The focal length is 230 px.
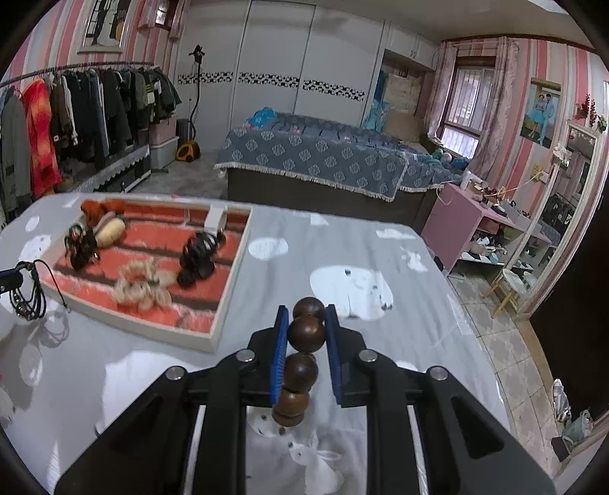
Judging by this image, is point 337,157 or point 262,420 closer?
point 262,420

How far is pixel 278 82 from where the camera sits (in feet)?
8.718

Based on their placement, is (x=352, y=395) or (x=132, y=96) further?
(x=132, y=96)

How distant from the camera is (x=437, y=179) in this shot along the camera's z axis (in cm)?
155.6

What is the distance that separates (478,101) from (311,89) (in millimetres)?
2301

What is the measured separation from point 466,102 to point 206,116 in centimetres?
371.1

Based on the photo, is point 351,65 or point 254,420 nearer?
point 254,420

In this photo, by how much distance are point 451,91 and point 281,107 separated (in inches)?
98.17

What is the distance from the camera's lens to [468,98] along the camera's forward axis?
6.837ft

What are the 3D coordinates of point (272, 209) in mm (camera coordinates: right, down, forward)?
(-62, -78, 439)

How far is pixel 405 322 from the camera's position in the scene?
10.22 inches

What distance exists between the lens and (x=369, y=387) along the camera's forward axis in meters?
0.063

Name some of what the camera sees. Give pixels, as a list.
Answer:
- dark wooden bead bracelet (306, 332)

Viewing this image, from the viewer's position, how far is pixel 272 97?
279.2 centimetres

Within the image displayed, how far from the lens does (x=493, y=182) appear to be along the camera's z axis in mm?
1678

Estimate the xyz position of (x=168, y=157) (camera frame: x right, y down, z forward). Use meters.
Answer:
(-1.779, -1.204, 2.493)

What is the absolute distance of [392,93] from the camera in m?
2.806

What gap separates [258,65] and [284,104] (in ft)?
2.409
